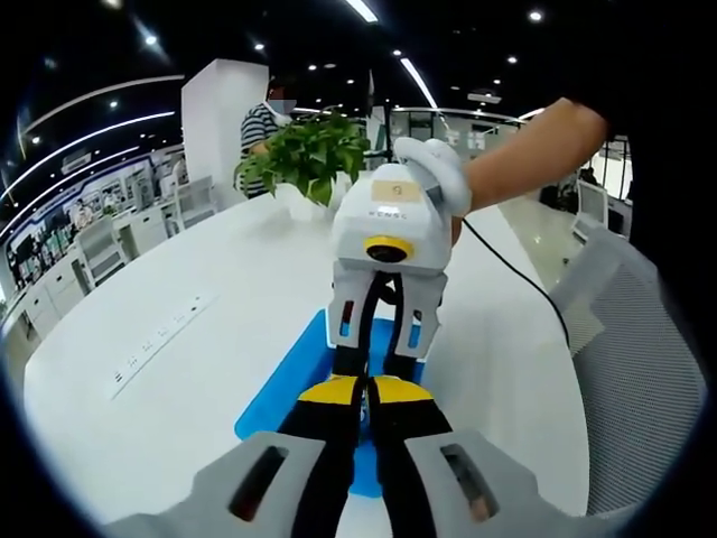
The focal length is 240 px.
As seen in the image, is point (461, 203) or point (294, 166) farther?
point (294, 166)

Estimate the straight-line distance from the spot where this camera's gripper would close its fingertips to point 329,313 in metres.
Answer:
0.070

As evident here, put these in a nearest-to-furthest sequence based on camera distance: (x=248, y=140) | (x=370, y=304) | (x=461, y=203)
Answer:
(x=461, y=203) < (x=370, y=304) < (x=248, y=140)

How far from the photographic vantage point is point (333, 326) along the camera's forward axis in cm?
17.0

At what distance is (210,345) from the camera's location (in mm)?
270

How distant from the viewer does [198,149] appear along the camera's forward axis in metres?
2.345

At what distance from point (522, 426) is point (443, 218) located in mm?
218

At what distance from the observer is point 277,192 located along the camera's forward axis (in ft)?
2.166

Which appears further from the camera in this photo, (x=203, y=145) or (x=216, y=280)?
(x=203, y=145)

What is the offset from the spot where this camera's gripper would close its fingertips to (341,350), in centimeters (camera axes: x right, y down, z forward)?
(-2.0, 0.0, 4.8)

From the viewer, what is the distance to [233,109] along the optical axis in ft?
7.501

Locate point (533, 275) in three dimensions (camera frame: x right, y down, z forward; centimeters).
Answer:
(34.2, 1.1, 38.6)

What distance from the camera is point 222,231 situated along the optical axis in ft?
2.293

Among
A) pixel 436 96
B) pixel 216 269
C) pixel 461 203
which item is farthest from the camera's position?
pixel 436 96

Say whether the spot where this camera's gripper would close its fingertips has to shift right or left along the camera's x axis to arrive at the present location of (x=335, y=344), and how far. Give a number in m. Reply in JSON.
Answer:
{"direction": "left", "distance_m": 0.024}

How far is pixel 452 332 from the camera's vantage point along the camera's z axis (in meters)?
0.286

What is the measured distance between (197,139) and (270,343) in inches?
137.02

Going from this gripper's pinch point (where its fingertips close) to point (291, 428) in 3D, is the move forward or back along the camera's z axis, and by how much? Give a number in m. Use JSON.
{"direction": "back", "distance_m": 0.056}

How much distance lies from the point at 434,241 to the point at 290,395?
0.191 m

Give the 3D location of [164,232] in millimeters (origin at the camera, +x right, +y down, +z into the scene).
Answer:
(-2028, -377, 1752)

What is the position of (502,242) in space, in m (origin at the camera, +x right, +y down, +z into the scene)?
(0.348, -0.068, 0.517)

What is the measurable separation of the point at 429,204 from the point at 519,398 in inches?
8.98

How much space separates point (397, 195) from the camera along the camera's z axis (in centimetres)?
11.6

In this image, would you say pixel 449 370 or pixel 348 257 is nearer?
pixel 348 257

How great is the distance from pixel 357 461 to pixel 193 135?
3.761m

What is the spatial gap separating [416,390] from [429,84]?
566.6 centimetres

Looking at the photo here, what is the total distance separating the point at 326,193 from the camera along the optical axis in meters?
0.597
